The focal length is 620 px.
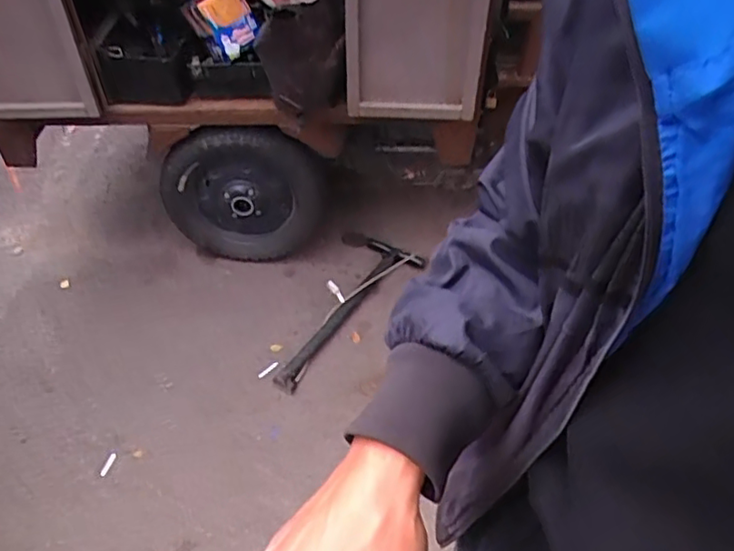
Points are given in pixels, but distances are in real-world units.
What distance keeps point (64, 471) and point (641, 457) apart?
1438 mm

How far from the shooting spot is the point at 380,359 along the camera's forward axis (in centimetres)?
177.4

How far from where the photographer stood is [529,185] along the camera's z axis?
0.378 m

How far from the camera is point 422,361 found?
0.381m

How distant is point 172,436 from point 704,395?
1417mm

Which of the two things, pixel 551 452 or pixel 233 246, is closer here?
pixel 551 452

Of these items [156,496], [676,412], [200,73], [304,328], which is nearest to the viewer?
[676,412]

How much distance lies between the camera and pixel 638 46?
0.733ft

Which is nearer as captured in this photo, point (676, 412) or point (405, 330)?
point (676, 412)

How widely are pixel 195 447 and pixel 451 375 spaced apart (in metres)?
1.232

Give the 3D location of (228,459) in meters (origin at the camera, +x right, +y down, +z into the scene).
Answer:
(-0.329, 0.437, 1.465)

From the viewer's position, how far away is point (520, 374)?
39.6 cm

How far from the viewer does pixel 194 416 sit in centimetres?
153.2

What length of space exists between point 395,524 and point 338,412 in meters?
1.292

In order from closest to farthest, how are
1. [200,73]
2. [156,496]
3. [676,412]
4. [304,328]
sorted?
[676,412]
[156,496]
[200,73]
[304,328]

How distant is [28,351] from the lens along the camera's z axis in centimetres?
161.3

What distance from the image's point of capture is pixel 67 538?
1.307 metres

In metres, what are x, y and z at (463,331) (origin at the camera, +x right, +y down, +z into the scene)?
(0.059, 0.034, 0.375)

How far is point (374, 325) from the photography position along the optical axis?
185.3 cm

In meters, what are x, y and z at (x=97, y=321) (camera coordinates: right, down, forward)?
(-0.751, 0.128, 1.721)

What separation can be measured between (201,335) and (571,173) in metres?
1.569

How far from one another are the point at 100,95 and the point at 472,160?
97.4cm

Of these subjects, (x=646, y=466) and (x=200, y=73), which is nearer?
(x=646, y=466)
